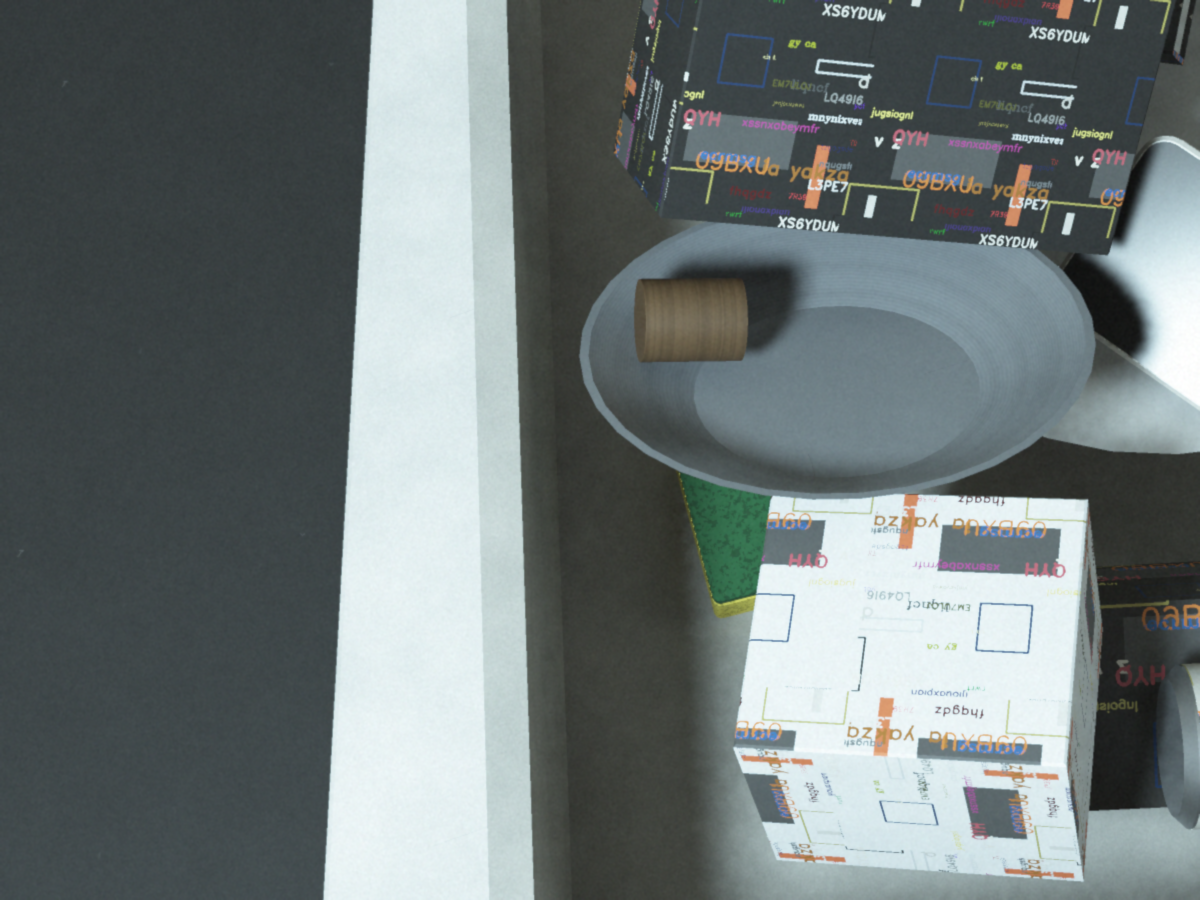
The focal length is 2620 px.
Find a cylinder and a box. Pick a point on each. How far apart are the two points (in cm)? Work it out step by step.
Cylinder: at (690, 319), depth ≈ 85.8 cm
Box: at (925, 683), depth ≈ 77.3 cm
Offset in the image plane ≈ 13.0 cm
Depth offset = 85.8 - 77.3 = 8.5 cm
Distance = sqrt(offset in the image plane^2 + depth offset^2) = sqrt(13.0^2 + 8.5^2) = 15.5 cm
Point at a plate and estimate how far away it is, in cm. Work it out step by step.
Pixel: (847, 361)
Opposite edges: (581, 345), (1082, 387)
Size in the image = sqrt((1082 - 581)^2 + (387 - 345)^2) = 503 px
True size ≈ 16.4 cm
Distance = focal length * true size / size in the image = 2620 * 16.4 / 503 = 85.4 cm
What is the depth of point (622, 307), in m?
0.890
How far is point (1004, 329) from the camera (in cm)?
88.1
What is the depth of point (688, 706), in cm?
96.7
